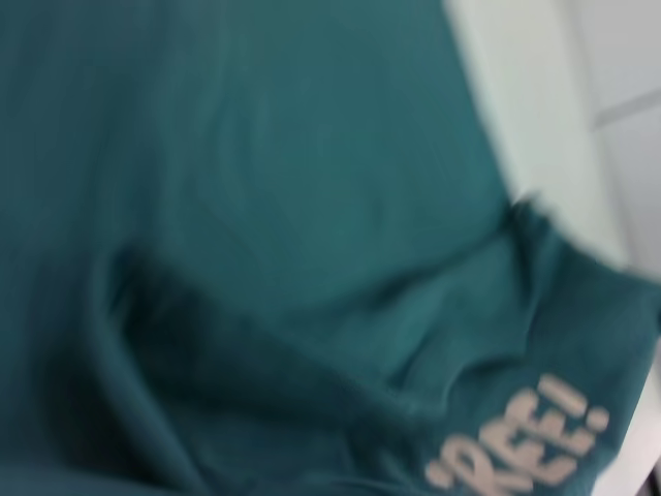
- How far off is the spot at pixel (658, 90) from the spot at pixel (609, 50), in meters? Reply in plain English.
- About 0.07 m apart.
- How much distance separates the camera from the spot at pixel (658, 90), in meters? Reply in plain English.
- It's about 0.71 m away.
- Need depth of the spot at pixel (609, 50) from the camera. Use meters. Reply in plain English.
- 0.72 m from the camera.
